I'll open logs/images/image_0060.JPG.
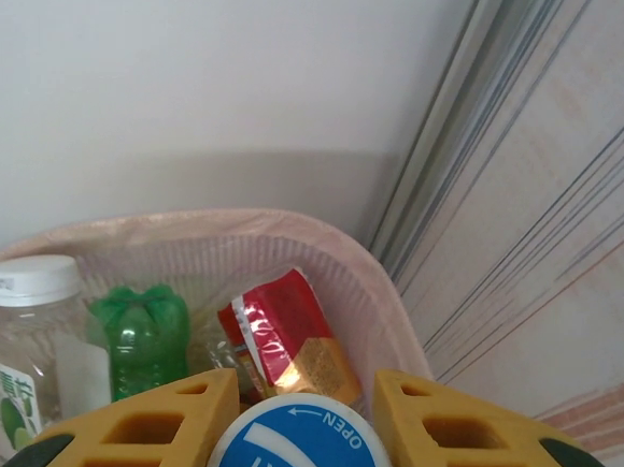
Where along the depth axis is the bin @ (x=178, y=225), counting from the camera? I'd say 10.2 inches.
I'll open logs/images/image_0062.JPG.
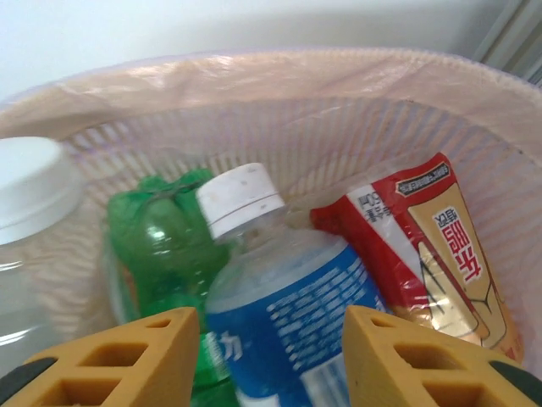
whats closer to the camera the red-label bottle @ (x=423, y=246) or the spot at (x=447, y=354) The spot at (x=447, y=354) is the nearer one.
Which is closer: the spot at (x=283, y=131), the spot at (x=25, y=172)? It's the spot at (x=25, y=172).
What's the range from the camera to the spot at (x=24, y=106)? Approximately 5.5 inches.
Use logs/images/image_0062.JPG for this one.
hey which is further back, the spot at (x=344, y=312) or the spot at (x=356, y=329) the spot at (x=344, y=312)
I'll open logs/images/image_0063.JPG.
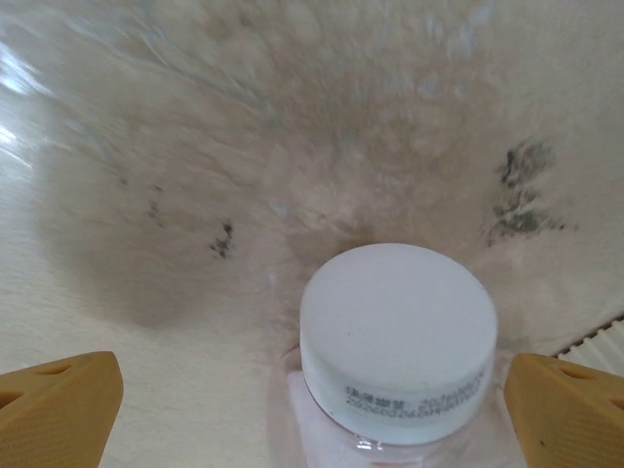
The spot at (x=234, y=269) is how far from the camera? Somewhere near 3.8 inches.
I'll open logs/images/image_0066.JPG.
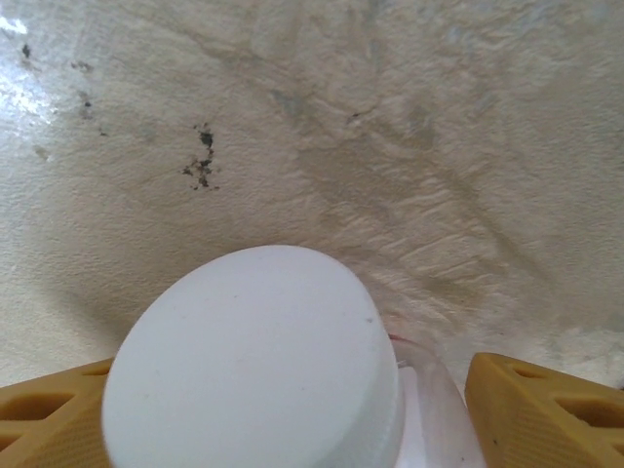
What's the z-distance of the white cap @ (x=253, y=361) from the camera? About 2.3 inches.
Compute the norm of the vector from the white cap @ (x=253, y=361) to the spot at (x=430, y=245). About 1.5 inches, straight-line.
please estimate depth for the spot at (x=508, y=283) Roughly 3.2 inches from the viewpoint.
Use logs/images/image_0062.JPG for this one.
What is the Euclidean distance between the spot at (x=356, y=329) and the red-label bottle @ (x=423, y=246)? That's roughly 2.4 inches.
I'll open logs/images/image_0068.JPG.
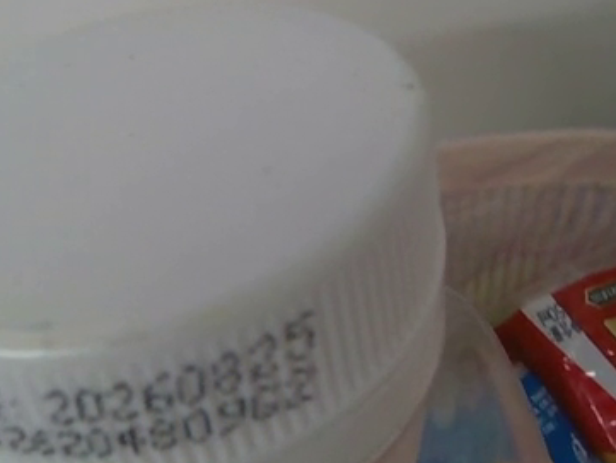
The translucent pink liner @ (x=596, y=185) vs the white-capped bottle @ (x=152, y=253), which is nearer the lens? The white-capped bottle is the nearer one.
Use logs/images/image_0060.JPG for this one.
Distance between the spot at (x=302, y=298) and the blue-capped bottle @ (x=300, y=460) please approx 7.5 inches
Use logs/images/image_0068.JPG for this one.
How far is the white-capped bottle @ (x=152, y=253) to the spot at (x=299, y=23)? Straight line: 1.5 inches.
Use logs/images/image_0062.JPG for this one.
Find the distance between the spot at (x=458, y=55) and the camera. Approximately 14.5 inches.
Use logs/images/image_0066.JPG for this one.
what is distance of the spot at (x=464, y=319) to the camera The depth is 3.5 inches.
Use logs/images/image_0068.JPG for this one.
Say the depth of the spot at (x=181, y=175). I'd say 2.4 inches.
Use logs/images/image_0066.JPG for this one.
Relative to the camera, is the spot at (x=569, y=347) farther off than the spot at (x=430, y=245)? Yep.
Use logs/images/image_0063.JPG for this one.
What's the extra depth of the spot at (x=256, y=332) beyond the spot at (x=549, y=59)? The gap is 1.5 inches.
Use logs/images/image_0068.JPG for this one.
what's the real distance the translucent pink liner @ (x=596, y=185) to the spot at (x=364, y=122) Close to 6.9 inches.
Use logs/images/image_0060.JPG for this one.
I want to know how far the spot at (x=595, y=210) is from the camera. 9.4 inches, roughly.
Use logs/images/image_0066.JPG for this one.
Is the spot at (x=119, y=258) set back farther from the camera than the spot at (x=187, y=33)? Yep.
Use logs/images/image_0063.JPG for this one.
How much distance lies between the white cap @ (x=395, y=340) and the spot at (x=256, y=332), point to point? About 2.0 inches.
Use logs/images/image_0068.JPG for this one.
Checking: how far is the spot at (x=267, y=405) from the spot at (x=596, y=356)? About 6.9 inches, straight-line.
